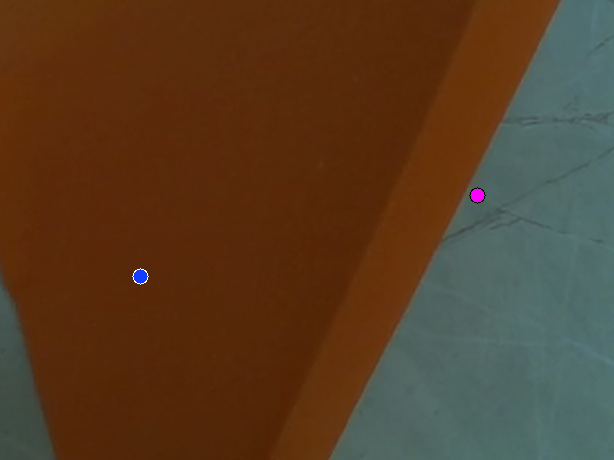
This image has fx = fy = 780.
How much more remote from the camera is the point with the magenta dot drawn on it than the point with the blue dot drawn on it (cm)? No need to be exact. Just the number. 3
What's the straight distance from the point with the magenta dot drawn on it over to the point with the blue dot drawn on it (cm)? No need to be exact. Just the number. 6
